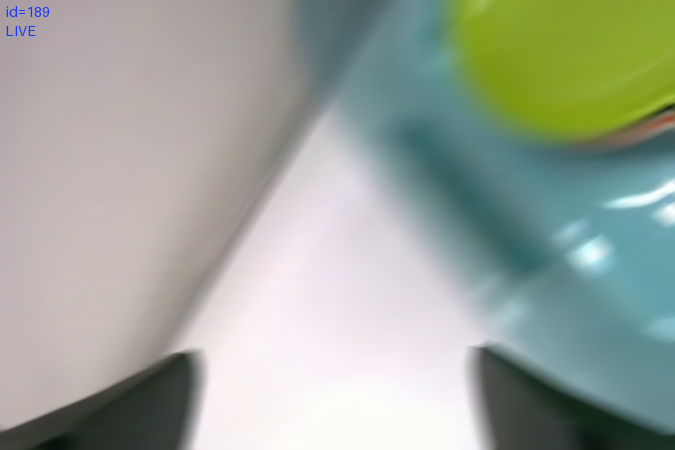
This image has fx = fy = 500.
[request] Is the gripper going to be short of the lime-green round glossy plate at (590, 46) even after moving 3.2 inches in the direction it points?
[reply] yes
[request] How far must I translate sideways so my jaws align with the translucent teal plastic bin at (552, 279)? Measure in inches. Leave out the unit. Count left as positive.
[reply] -5.0
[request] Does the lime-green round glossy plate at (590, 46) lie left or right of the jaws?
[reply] right
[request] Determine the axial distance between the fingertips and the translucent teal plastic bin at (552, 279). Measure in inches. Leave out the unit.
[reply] 4.7
